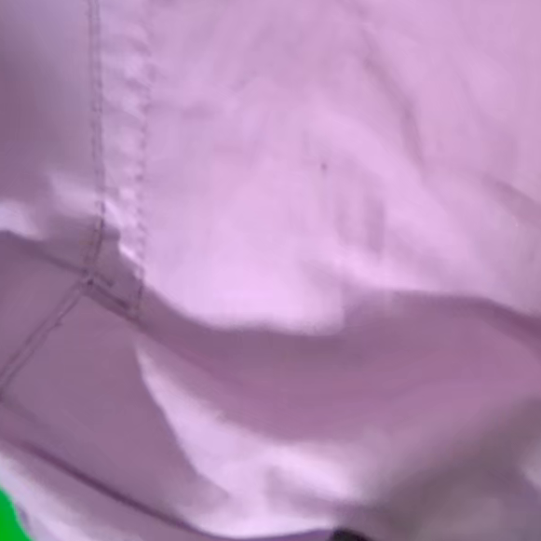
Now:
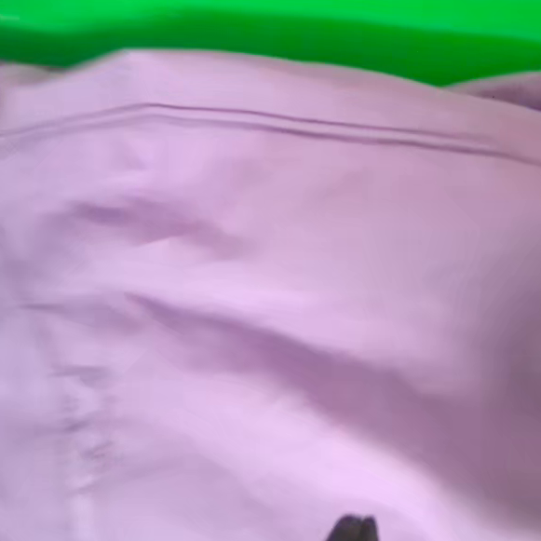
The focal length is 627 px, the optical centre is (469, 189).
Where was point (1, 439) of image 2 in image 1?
out of view
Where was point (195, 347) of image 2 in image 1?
out of view
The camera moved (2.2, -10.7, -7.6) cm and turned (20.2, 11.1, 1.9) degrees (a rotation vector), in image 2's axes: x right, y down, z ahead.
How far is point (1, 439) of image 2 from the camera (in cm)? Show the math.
Same point in image 1: out of view, so can't triangulate
Depth by eye ≈ 15.8 cm
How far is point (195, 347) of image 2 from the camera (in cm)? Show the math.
Same point in image 1: out of view, so can't triangulate
Depth by eye ≈ 14.3 cm
